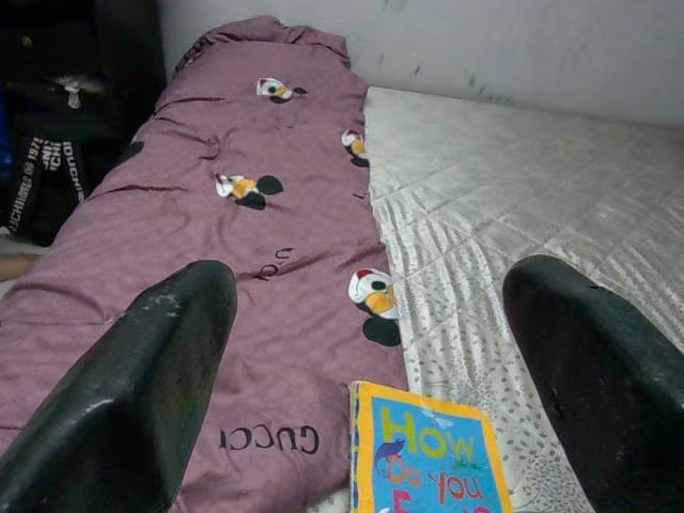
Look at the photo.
Prompt: Quick one: the spot at column 200, row 384 or the spot at column 373, row 218, which is farther out from the camera?
[a] the spot at column 200, row 384
[b] the spot at column 373, row 218
Response: b

Prompt: Figure out whether the spot at column 48, row 270 or the spot at column 556, row 190 is nearer the camera.
[a] the spot at column 556, row 190
[b] the spot at column 48, row 270
Response: b

Prompt: Along the viewing direction, how far away is the spot at column 115, row 231?
[a] 1.093 m
[b] 0.207 m
[c] 0.361 m
[d] 0.628 m
Response: d

Prompt: Find the distance between the spot at column 546, row 450 and the camera.
[a] 1.051 m
[b] 0.707 m
[c] 0.320 m
[d] 0.476 m
Response: d

Prompt: depth from camera for the spot at column 31, row 300
[a] 0.807 m
[b] 0.514 m
[c] 1.266 m
Response: b

